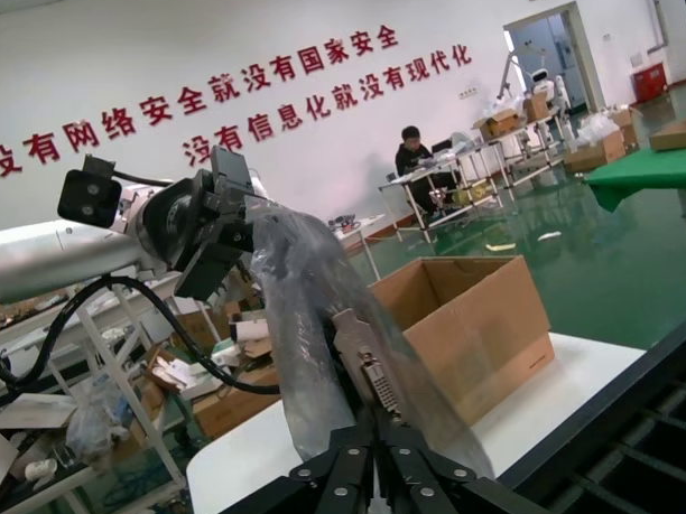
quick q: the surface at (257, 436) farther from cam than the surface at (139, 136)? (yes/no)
no
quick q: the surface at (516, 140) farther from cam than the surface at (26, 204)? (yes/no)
yes
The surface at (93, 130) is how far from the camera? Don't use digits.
fourteen feet
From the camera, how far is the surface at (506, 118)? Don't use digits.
fifteen feet
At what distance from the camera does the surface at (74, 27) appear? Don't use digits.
fourteen feet
